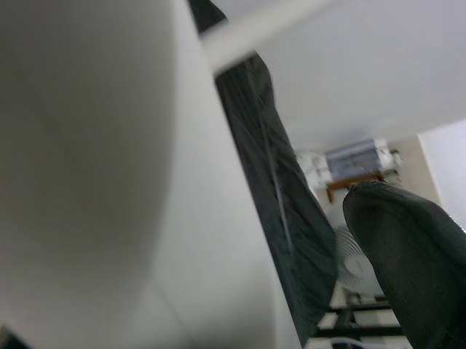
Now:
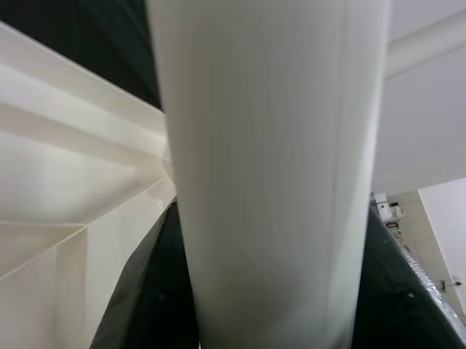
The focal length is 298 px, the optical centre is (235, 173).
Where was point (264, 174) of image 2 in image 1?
out of view
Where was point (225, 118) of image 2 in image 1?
out of view
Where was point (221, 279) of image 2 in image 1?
out of view
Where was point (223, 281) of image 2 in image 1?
out of view
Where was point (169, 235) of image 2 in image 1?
on the gripper
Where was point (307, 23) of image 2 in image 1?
out of view
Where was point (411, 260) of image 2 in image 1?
on the gripper
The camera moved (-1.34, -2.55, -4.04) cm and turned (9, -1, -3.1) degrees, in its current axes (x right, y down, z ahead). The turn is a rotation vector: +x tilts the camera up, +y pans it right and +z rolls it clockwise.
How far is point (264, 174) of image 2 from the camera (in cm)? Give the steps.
Same point in image 1: out of view, so can't triangulate
Depth ~ 5.7 cm
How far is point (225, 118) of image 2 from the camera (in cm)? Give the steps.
Same point in image 1: out of view, so can't triangulate
Depth ~ 5.5 cm
